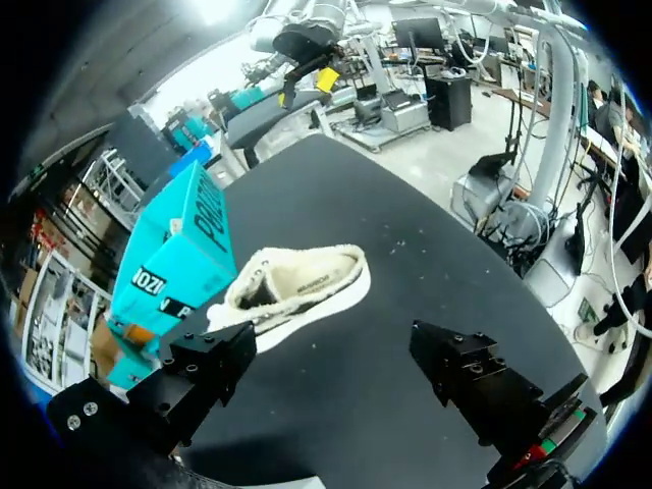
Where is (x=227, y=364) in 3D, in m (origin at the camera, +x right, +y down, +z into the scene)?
(-0.041, 0.045, 0.069)

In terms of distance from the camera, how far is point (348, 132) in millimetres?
1995

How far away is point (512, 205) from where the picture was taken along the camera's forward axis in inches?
26.47

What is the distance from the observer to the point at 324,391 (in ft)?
0.765

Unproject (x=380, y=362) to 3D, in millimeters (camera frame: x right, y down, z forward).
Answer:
(59, 138, 236)

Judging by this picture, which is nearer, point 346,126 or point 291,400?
point 291,400

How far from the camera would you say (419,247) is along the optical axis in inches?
12.17

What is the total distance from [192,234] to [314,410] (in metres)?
0.319

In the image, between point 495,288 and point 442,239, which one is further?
point 442,239

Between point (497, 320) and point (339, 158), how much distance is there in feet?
1.619

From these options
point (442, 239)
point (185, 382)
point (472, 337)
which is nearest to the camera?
point (185, 382)

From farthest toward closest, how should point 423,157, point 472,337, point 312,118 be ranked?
point 423,157 > point 312,118 > point 472,337

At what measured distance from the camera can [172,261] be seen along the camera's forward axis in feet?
0.952

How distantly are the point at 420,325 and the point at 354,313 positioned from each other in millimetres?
197

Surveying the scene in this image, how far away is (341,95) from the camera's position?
2.530 m

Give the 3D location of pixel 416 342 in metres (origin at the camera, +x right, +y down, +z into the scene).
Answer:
(0.042, 0.046, 0.095)

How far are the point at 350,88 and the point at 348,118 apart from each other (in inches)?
31.31

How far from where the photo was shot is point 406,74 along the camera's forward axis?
2889mm

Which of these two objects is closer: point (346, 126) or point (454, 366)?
point (454, 366)

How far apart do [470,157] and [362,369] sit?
183.9 cm

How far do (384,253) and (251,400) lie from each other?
0.307 meters

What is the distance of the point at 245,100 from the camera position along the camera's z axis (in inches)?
76.41

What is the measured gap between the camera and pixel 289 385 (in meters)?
0.250
